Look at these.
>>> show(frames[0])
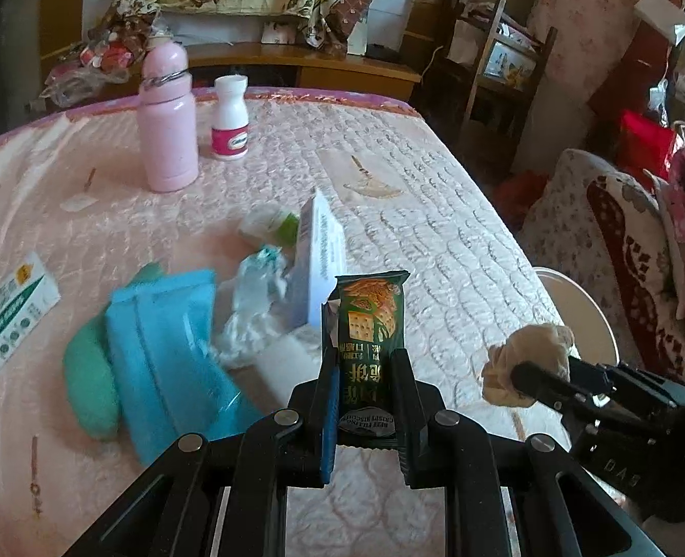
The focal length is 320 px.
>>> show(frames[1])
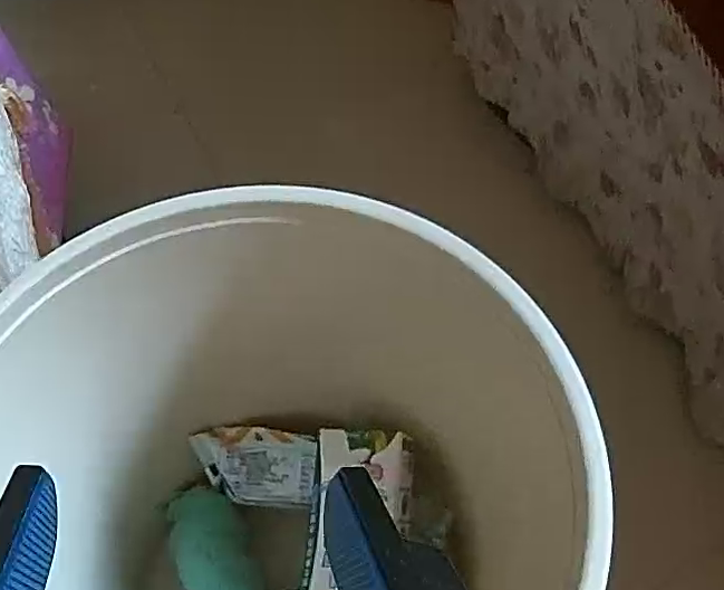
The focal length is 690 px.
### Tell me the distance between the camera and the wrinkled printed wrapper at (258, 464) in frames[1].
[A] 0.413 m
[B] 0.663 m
[A]

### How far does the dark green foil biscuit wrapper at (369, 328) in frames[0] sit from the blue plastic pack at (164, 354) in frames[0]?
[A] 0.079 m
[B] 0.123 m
[B]

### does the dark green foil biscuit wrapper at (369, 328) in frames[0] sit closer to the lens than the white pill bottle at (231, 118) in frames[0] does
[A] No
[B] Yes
[B]

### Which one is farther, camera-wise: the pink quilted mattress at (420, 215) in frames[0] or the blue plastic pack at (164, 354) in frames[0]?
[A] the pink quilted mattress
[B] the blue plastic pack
[A]

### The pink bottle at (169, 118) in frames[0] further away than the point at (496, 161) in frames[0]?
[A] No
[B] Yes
[A]

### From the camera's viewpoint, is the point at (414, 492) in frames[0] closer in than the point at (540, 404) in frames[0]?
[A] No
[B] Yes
[B]

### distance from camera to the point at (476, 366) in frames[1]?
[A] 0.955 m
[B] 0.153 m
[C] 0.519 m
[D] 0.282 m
[D]

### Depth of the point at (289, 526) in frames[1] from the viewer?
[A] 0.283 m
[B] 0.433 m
[B]

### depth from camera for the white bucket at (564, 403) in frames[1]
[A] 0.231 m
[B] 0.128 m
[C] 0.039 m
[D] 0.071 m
[A]

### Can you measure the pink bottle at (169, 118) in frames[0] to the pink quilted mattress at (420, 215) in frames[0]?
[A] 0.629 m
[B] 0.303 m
[B]

